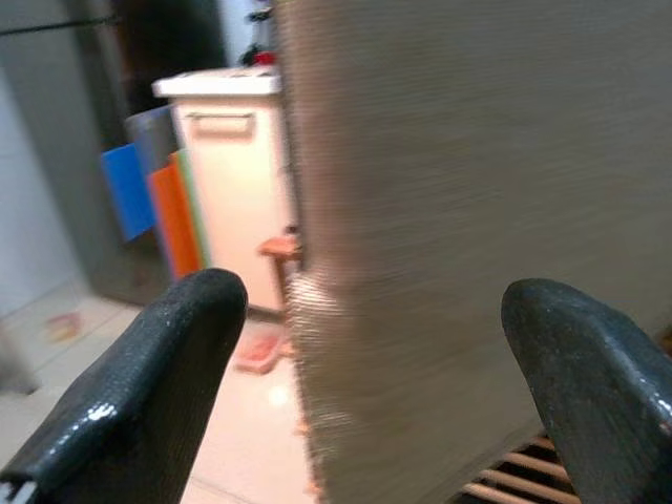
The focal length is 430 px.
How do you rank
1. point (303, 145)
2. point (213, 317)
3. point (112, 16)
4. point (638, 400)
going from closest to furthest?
1. point (638, 400)
2. point (213, 317)
3. point (303, 145)
4. point (112, 16)

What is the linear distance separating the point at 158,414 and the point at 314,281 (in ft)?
0.372

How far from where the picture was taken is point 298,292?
0.178m

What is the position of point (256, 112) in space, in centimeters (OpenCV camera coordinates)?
(-18.3, -31.0, 94.3)

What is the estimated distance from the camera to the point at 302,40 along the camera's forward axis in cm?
14.5

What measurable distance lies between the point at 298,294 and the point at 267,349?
1.018 meters

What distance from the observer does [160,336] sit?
69 millimetres

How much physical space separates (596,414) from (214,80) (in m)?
0.998

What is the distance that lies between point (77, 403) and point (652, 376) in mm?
81

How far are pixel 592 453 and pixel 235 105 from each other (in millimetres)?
991

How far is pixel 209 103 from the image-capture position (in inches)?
37.81

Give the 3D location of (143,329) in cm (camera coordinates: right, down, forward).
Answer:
(-3.3, 1.3, 7.1)

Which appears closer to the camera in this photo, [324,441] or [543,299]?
[543,299]

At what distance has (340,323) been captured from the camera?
177mm

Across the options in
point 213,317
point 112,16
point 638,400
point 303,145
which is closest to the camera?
point 638,400

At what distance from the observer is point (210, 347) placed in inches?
3.21

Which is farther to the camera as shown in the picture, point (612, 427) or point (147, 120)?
point (147, 120)

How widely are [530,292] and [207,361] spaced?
68mm

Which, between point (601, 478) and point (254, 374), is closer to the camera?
point (601, 478)

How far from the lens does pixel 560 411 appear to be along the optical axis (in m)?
0.077

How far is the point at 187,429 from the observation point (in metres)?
0.073

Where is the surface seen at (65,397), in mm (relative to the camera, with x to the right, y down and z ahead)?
(-39, 21, 61)

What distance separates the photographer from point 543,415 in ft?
0.279
